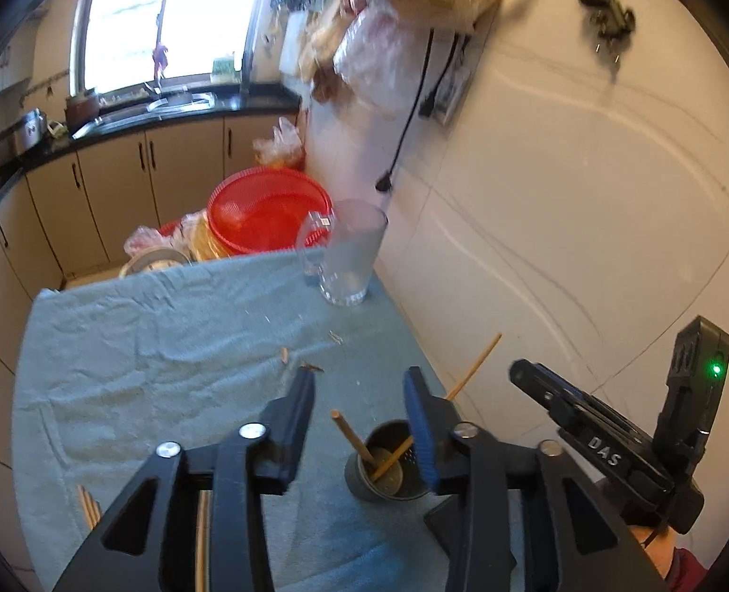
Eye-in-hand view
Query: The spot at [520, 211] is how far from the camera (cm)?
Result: approximately 36.4 cm
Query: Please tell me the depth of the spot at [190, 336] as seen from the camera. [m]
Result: approximately 0.361 m
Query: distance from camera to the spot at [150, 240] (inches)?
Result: approximately 26.4 in
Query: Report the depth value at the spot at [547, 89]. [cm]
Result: approximately 25.7 cm
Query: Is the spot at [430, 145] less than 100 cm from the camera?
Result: yes
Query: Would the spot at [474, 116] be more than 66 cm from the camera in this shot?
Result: no
